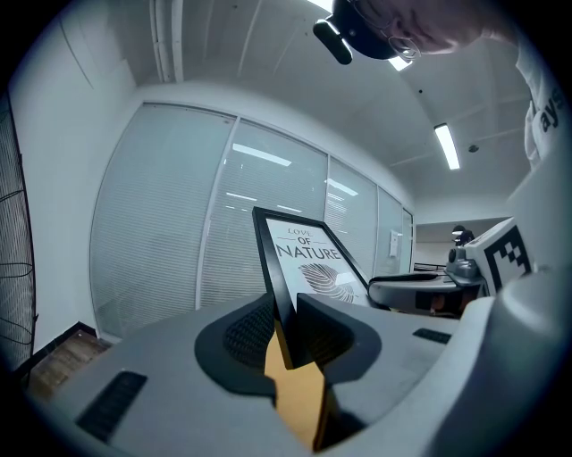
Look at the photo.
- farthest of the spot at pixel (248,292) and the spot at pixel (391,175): spot at pixel (391,175)
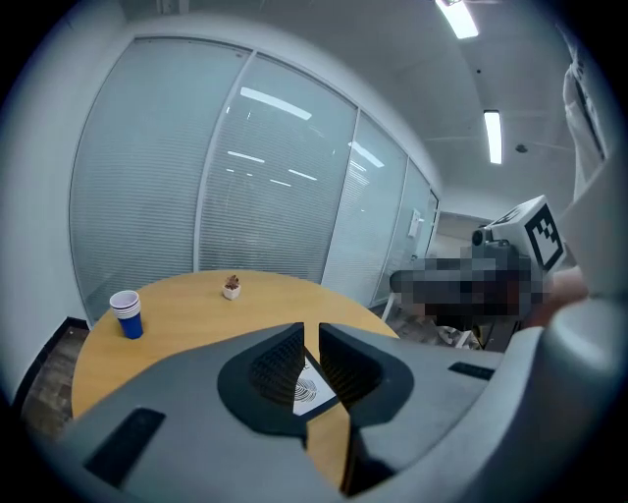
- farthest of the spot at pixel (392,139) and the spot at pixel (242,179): spot at pixel (392,139)
